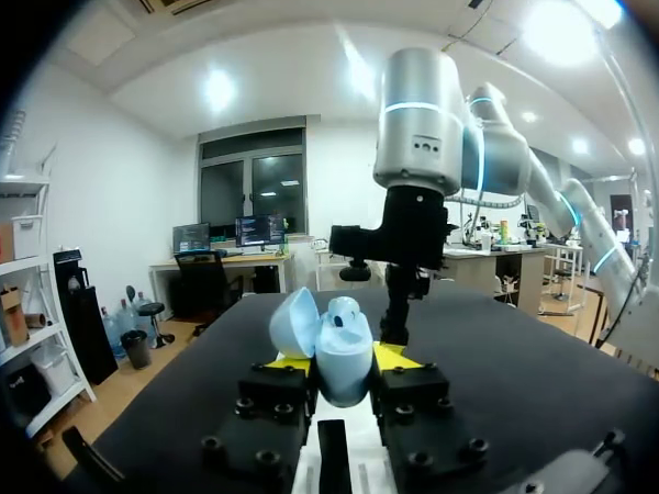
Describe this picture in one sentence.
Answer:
A gripper holds a small pale blue object with its lid open above a dark table, with a white and black robot arm and a bright lab or office behind it.
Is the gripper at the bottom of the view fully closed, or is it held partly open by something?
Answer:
Partly open, holding something
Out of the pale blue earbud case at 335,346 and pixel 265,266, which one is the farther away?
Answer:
pixel 265,266
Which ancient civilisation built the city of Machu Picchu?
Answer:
The Inca
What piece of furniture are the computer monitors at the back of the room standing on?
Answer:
A desk
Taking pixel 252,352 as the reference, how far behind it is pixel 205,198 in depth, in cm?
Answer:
260.0
